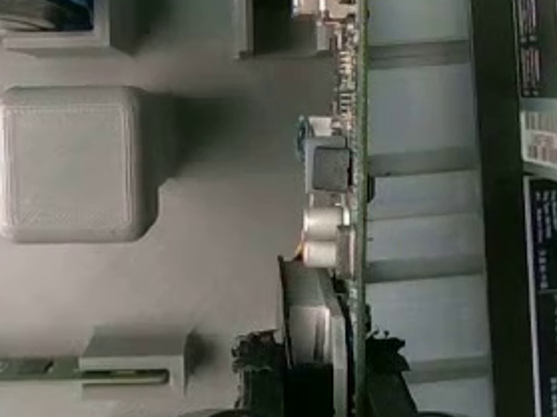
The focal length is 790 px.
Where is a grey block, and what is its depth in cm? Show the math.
Pixel: (74, 148)
Opposite edges: (78, 88), (78, 242)
Size in the image = 242 - 88 = 154 px
True size ~ 2.8 cm
Distance = focal length * true size / size in the image = 790 * 2.8 / 154 = 14.4 cm
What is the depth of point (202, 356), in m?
0.289
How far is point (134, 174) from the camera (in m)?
0.145
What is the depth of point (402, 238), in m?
0.292
